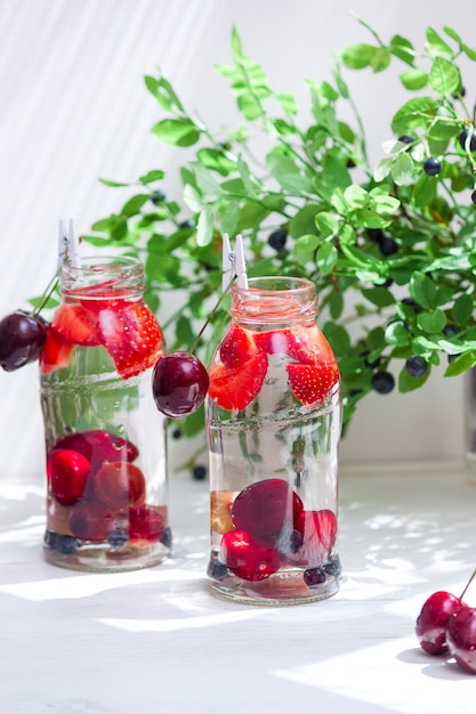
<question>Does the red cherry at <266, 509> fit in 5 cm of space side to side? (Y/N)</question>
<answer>Y</answer>
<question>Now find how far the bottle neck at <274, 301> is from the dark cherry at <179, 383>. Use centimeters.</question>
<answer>Around 5.1 cm.</answer>
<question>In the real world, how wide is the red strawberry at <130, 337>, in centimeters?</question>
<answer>roughly 2.4 cm</answer>
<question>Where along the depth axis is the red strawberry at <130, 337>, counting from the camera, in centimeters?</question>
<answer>83.4 cm or so.</answer>
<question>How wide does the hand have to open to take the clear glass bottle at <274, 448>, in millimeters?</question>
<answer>The clear glass bottle at <274, 448>: about 51 mm.</answer>
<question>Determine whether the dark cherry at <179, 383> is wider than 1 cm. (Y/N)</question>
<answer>Y</answer>
